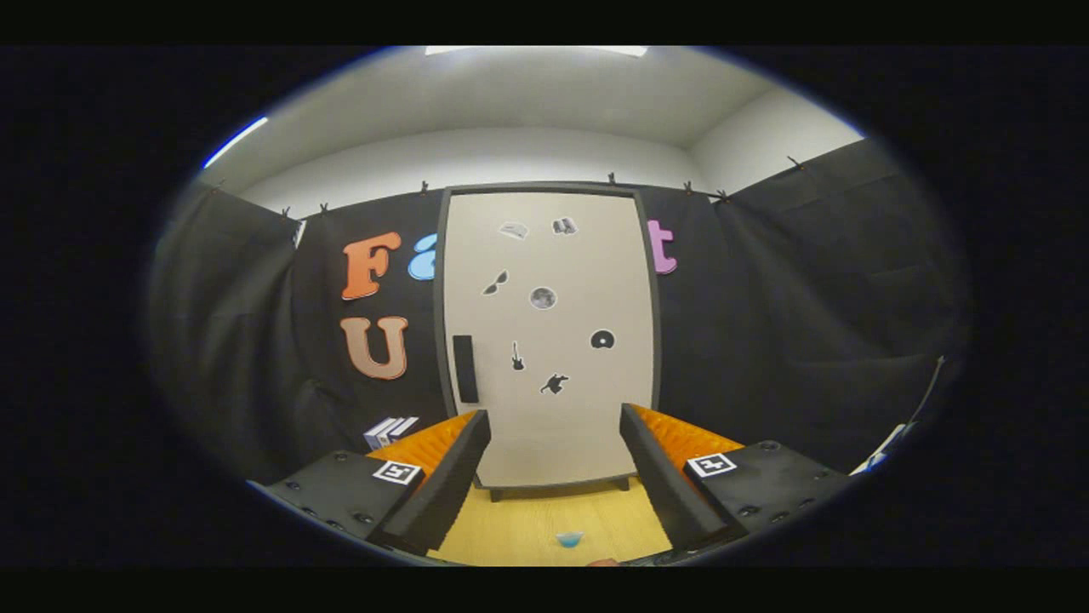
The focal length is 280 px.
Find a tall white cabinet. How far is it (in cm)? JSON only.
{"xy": [548, 340], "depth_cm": 48.9}
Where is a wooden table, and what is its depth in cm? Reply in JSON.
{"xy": [527, 519], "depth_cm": 53.7}
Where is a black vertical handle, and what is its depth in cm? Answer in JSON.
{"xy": [465, 368], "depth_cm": 45.6}
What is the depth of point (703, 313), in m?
1.074
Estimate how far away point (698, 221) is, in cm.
112.5
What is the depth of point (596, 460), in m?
0.508
